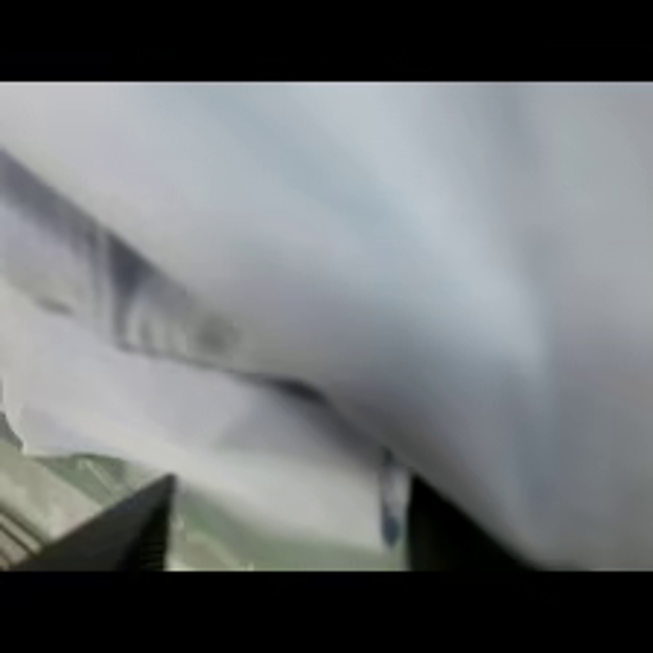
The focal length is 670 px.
How much farther the surface at (138,508) is than the surface at (109,546) from the camera: 22mm.
Going straight from the surface at (138,508) to the surface at (120,520) covers 8mm.
In camera coordinates, the surface at (120,520) has a depth of 157mm.
